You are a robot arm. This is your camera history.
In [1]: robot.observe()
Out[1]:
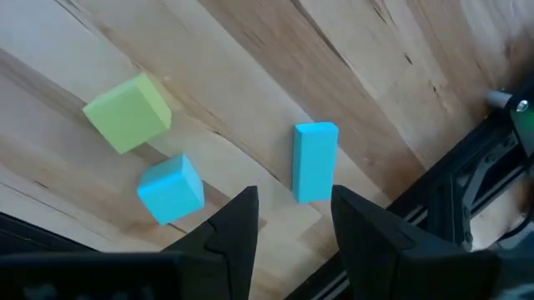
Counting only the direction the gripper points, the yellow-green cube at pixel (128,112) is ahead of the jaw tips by 4.0 centimetres.
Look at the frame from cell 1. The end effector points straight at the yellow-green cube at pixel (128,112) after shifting 8.5 centimetres left and 2.6 centimetres up.
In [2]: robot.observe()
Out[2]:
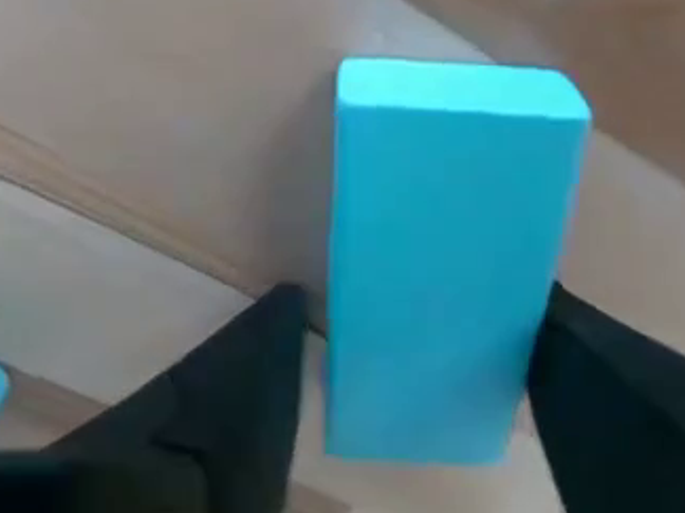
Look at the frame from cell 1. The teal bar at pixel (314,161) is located 9.3 centimetres from the end effector's fingertips.
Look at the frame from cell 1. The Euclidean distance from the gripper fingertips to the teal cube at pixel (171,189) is 9.1 centimetres.
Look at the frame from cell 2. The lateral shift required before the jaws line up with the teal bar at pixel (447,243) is 0.1 centimetres right.
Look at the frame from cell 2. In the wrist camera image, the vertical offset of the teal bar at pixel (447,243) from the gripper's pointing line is 2.0 centimetres up.
